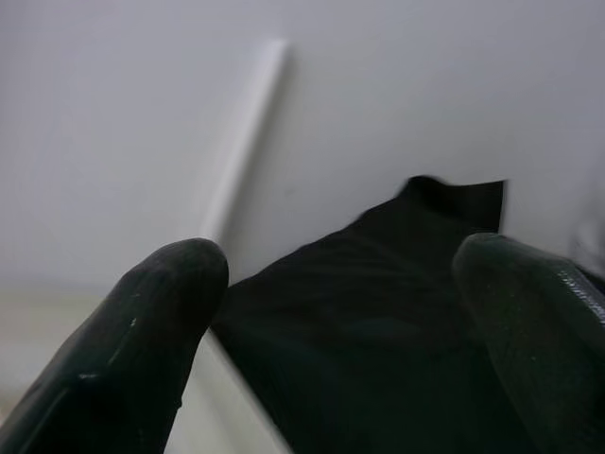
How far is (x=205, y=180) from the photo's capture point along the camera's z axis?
1.511 feet

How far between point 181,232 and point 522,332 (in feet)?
1.433

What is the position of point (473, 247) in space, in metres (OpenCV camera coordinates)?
(0.041, 0.005, 0.095)

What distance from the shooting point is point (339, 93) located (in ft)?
1.639

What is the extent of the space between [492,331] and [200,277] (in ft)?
0.217

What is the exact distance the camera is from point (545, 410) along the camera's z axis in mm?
68

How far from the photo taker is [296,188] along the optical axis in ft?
1.719

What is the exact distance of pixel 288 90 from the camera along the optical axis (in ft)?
1.534

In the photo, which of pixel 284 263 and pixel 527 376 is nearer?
pixel 527 376

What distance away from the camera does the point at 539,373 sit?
0.230 feet

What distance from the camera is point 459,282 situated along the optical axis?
0.330ft

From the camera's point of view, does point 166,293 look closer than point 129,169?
Yes

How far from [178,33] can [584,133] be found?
86.9 centimetres

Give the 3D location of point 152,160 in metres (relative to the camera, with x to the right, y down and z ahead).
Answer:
(-0.173, -0.074, 0.427)

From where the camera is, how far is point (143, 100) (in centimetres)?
40.8

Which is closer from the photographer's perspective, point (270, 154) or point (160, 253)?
point (160, 253)

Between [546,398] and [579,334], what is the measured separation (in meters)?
0.015

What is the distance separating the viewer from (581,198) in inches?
32.29

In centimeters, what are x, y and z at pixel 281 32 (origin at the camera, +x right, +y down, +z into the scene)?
(-3.0, -22.4, 44.3)
